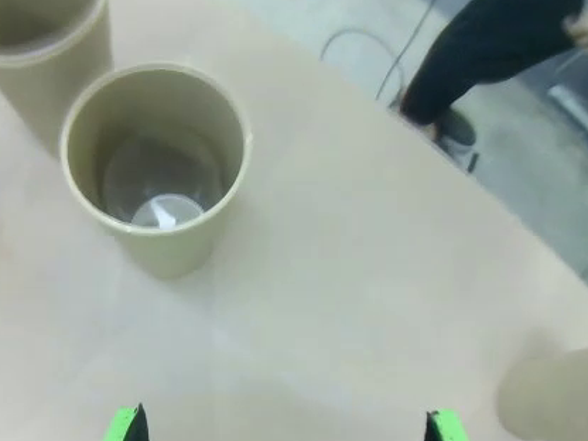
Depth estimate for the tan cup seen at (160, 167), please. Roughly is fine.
318 mm
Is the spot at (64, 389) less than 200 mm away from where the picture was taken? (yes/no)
no
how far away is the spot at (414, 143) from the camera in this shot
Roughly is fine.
440 mm
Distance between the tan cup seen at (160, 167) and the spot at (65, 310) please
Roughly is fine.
133 mm
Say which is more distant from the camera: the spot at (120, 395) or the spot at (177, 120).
the spot at (120, 395)
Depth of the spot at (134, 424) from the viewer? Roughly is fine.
117 mm
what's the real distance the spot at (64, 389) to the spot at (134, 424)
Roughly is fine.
259 mm
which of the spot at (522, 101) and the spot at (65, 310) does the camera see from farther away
the spot at (522, 101)
